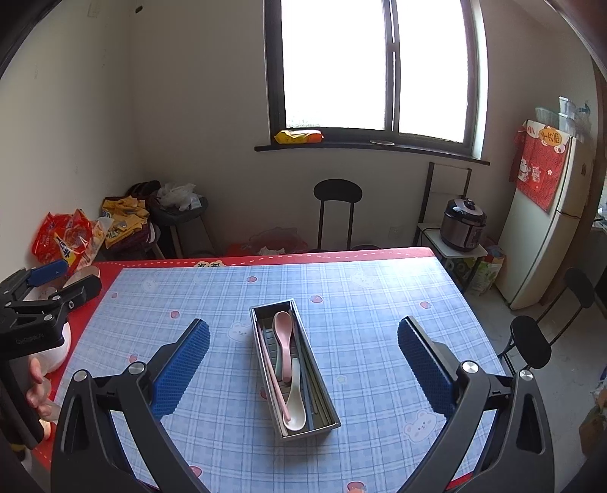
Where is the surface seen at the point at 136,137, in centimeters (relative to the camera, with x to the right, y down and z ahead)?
(-100.2, -69.7, 101.7)

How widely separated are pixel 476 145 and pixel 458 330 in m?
1.51

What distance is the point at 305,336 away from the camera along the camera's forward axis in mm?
413

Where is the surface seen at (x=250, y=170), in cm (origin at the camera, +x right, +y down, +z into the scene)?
(-28.6, -45.4, 121.8)

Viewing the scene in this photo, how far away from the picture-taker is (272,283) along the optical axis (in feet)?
1.95

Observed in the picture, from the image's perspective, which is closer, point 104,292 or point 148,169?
point 104,292

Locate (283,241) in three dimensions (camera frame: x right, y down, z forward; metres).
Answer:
(-0.112, -0.064, 1.407)

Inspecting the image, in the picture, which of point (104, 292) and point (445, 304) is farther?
point (104, 292)

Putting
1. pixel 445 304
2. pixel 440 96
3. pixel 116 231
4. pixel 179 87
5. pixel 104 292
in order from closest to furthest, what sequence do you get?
pixel 445 304, pixel 104 292, pixel 116 231, pixel 179 87, pixel 440 96

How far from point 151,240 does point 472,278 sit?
199.8 centimetres

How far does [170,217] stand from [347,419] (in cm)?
110.1

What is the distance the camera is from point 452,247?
120.2cm

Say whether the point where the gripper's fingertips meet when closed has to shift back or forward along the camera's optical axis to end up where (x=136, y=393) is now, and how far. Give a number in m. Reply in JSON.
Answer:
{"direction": "back", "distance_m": 0.078}

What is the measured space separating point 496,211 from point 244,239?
78.53 inches

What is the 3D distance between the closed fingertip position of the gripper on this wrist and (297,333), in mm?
337

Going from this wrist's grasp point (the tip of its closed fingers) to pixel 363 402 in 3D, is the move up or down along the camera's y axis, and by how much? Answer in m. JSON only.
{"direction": "down", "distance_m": 0.223}

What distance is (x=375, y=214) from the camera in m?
1.42

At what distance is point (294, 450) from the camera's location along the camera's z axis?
0.881ft

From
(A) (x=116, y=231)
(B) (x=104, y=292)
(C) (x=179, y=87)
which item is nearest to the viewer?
(B) (x=104, y=292)

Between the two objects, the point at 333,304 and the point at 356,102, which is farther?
the point at 356,102

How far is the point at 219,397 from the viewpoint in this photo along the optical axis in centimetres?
34.5

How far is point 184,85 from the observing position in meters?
0.91

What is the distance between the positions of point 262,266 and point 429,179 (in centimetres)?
121.8

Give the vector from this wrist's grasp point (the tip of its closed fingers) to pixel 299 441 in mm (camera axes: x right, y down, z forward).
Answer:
(-4, 265, 152)

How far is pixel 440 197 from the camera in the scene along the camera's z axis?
4.430 feet

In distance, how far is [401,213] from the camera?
141.6 centimetres

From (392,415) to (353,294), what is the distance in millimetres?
303
